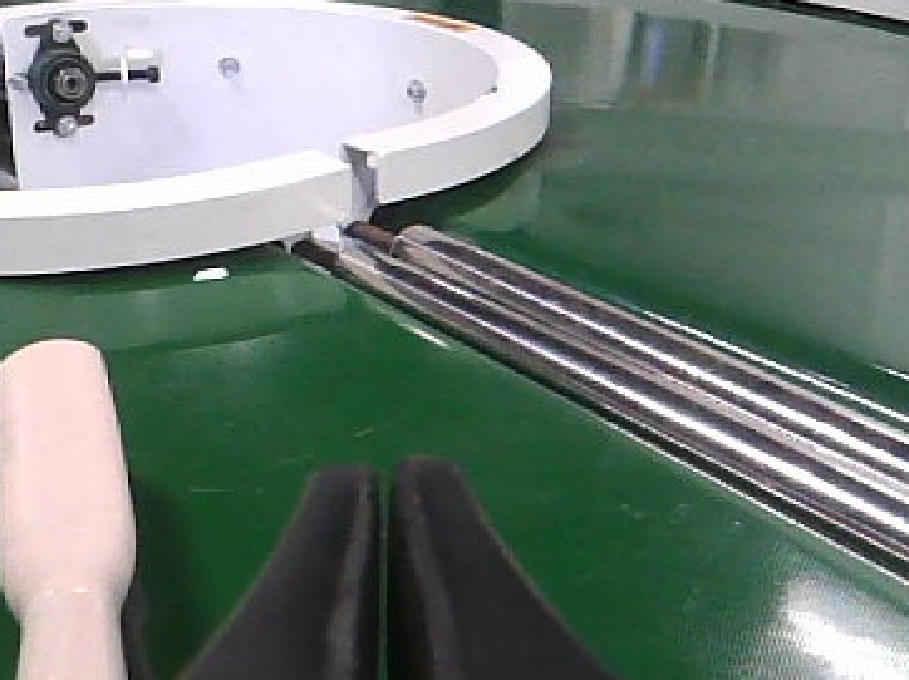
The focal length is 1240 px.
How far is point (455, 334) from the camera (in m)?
0.587
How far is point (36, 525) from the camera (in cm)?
33.5
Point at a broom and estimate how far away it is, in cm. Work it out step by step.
Pixel: (61, 533)
Edge pixels: (1, 585), (129, 585)
Size in pixels = 129 - 1 = 128 px
Actual size ≈ 3.3 cm
Distance = focal length · actual size / size in pixels = 1240 · 3.3 / 128 = 32.0 cm
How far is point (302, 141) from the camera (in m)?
1.155
